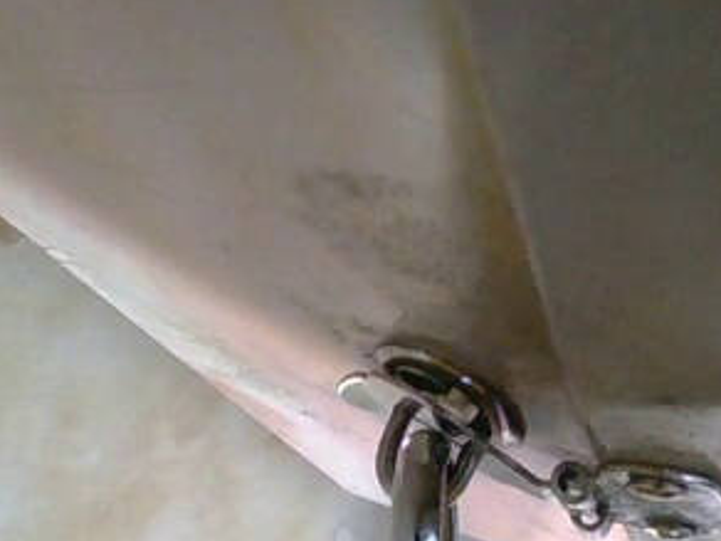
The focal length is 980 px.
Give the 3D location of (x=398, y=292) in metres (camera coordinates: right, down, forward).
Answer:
(0.003, 0.002, 0.071)

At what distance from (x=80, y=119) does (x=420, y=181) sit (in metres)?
0.028

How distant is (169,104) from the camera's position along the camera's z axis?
6.3cm

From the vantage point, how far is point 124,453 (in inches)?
5.99

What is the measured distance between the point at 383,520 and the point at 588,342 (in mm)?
195

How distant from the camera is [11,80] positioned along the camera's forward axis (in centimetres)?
7.1

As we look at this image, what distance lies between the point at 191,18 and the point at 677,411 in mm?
42

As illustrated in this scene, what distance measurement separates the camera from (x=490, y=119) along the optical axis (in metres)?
0.049

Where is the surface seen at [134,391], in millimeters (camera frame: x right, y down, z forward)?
(-34, 19, 151)

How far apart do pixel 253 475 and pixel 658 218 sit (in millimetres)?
149

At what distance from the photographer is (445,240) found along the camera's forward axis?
2.42 inches

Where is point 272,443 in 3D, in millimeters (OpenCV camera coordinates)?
(-17, 34, 190)

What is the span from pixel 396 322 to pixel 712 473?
2.8 cm

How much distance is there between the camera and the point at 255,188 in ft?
0.220

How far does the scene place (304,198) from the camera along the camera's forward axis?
0.214ft

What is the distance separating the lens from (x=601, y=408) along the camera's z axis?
7.3 cm

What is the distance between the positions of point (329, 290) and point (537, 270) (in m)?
0.022

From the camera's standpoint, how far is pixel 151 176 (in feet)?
0.242
